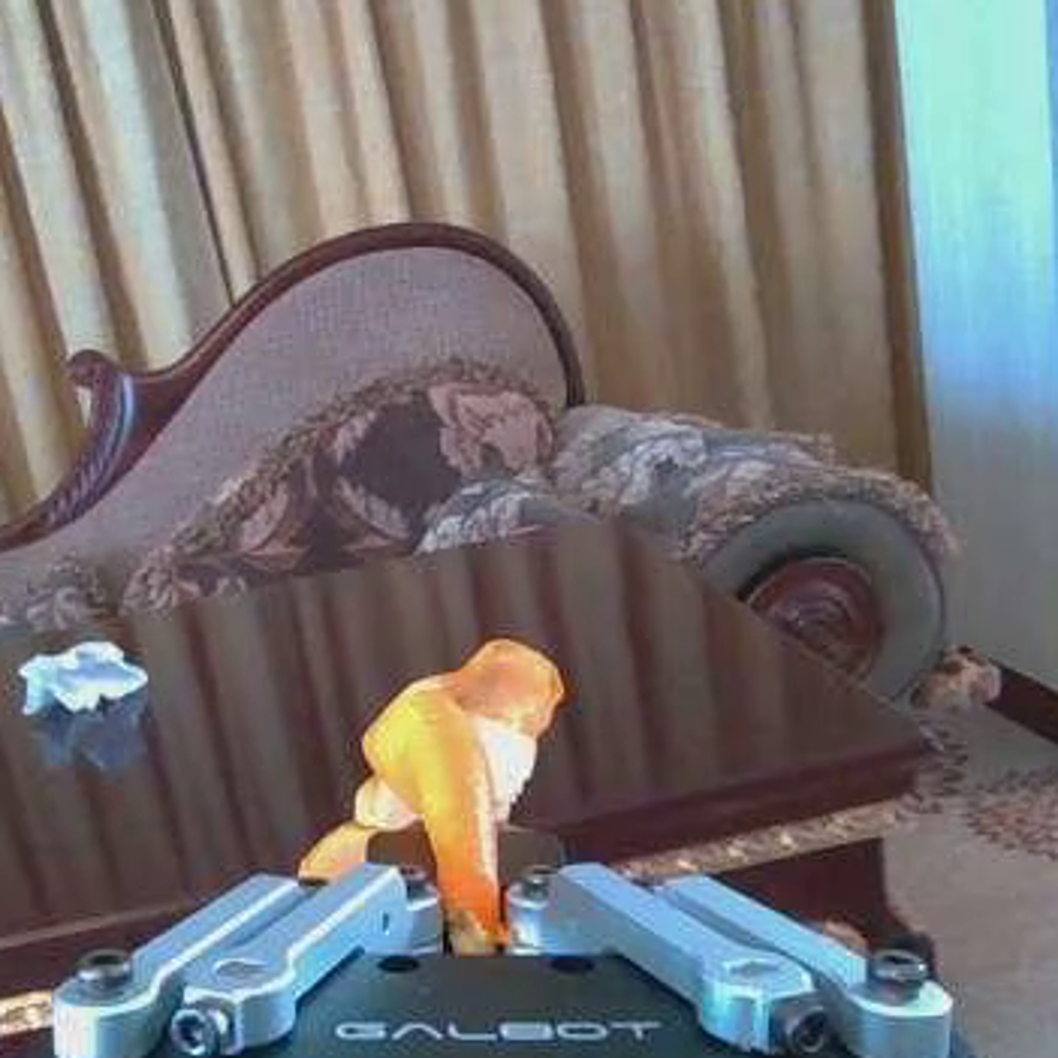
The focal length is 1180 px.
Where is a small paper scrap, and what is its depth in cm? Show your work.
Location: (88, 676)
Edge pixels: (24, 695), (128, 663)
Apparent size = sqrt((128 - 24)**2 + (695 - 663)**2) = 109 px
Actual size ~ 6.1 cm
Depth = focal length * actual size / apparent size = 1180 * 6.1 / 109 = 66.0 cm
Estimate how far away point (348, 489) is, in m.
1.755
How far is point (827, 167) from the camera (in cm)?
259.8
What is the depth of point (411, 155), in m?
2.475
